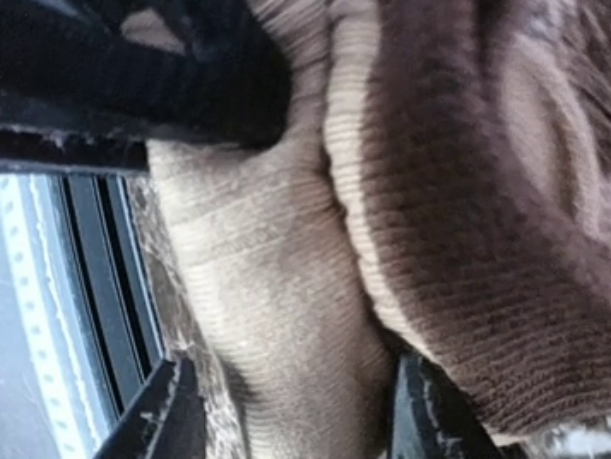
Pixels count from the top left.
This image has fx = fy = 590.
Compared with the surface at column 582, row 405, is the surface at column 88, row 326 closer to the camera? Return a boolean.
False
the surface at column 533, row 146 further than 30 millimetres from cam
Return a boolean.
True
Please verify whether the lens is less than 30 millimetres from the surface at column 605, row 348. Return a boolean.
False
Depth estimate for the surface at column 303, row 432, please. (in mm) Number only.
83
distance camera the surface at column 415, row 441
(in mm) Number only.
71
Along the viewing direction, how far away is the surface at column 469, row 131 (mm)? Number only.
67
